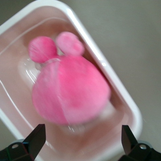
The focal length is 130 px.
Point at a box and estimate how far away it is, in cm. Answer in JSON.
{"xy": [95, 57], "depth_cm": 25.8}
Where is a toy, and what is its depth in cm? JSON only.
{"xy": [69, 93], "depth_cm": 23.6}
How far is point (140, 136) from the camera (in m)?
0.405
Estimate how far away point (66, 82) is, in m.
0.236
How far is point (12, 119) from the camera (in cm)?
27.0
